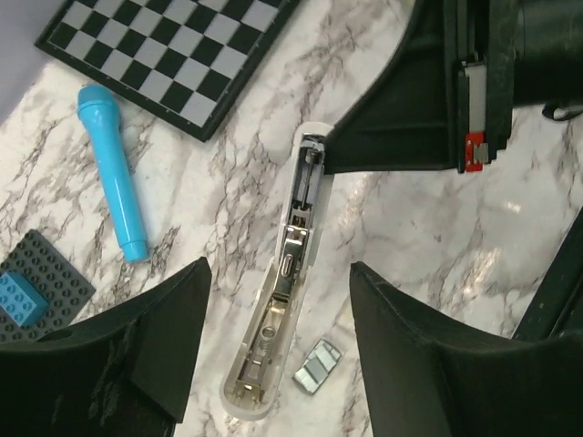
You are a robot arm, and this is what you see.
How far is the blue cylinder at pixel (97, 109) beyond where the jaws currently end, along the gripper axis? 30.8cm
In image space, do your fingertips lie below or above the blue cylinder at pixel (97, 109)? below
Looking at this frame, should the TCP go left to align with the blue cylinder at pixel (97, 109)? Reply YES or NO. YES
